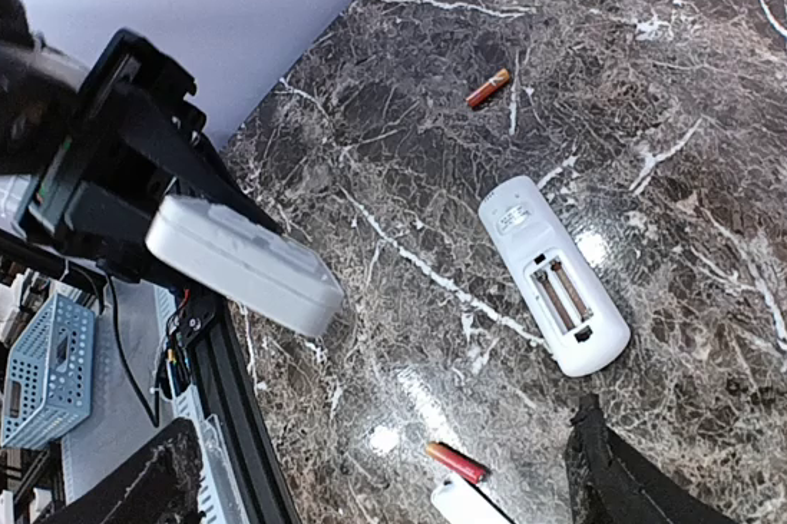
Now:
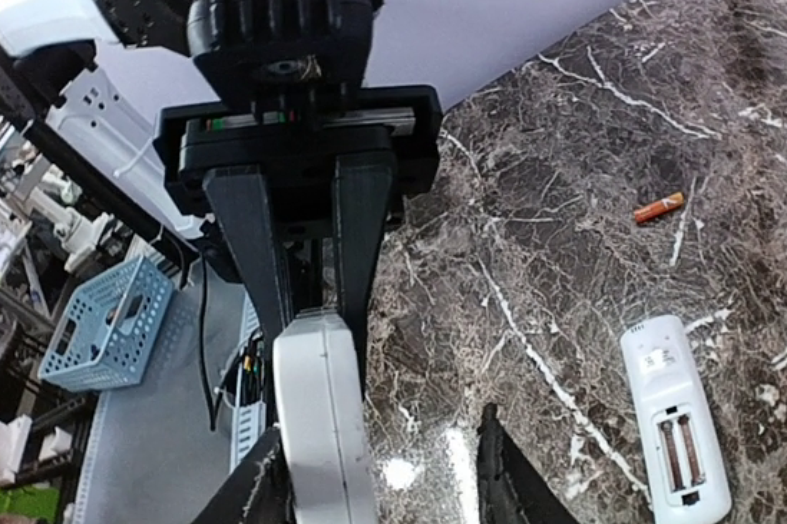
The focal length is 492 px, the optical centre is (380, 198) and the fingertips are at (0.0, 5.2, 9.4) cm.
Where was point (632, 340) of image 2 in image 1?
[486, 208]
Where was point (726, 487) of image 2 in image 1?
[617, 315]
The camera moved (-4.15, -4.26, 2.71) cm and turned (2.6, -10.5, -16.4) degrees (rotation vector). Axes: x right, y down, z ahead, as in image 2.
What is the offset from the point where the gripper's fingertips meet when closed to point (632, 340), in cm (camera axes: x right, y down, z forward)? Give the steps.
Match in image 1: (486, 208)
Lens distortion: too large to triangulate
Depth by eye ≈ 28.5 cm
Right of the camera ≈ 16.6 cm
Down from the camera ≈ 9.3 cm
From the fingertips = (right, down, depth) − fingertips = (16.6, 9.3, 28.5) − (0.0, 5.2, 9.4) = (16.6, 4.1, 19.1) cm
Between the fingers? no
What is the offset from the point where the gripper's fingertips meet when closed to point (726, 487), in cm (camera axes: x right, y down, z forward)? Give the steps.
Match in image 1: (617, 315)
Lens distortion: too large to triangulate
Depth by eye ≈ 19.3 cm
Right of the camera ≈ 19.2 cm
Down from the camera ≈ 16.1 cm
From the fingertips = (right, down, depth) − fingertips = (19.2, 16.1, 19.3) − (0.0, 5.2, 9.4) = (19.2, 10.9, 9.9) cm
Between the fingers? no
